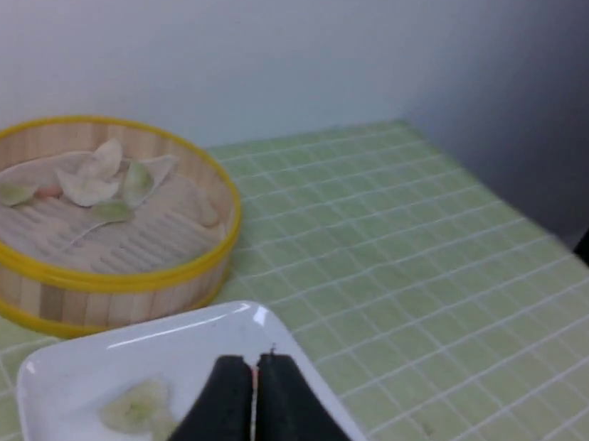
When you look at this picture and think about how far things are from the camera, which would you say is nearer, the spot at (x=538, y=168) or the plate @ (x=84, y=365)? The plate @ (x=84, y=365).
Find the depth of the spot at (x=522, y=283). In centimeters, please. 78 cm.
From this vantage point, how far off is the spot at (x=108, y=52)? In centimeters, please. 66 cm.
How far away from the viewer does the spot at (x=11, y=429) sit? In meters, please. 0.44 m.
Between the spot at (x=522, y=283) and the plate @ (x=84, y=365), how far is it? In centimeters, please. 52 cm.
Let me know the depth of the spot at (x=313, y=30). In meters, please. 0.82 m.
